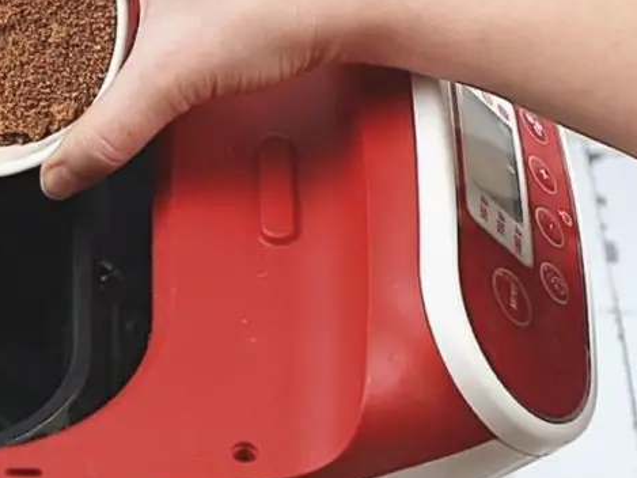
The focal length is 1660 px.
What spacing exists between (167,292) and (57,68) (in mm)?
95

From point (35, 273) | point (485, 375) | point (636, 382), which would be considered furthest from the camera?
point (636, 382)

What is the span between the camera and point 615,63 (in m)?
0.57

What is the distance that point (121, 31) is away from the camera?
0.59 metres

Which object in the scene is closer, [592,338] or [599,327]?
[592,338]

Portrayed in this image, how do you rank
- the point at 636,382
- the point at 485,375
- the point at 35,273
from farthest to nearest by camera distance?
the point at 636,382 > the point at 35,273 > the point at 485,375

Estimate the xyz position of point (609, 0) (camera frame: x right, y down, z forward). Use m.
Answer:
(0.10, -0.08, 0.58)

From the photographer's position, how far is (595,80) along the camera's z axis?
22.5 inches

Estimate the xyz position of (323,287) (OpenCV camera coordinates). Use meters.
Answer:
(0.00, 0.02, 0.57)

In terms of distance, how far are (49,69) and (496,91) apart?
0.16 meters

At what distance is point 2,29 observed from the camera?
0.60 metres

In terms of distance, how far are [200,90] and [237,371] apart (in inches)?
4.0

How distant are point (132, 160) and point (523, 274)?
17cm

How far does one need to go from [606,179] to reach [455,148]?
68 cm

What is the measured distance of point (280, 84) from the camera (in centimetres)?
63

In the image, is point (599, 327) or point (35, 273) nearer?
point (35, 273)

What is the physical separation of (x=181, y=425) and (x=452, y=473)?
9 cm

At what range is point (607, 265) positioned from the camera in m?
1.20

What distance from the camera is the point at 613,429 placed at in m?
1.13

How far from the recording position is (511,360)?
561mm

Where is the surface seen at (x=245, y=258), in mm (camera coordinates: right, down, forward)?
(-26, 7, 580)

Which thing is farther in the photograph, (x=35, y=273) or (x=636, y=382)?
(x=636, y=382)

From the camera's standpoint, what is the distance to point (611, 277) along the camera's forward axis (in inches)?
47.0
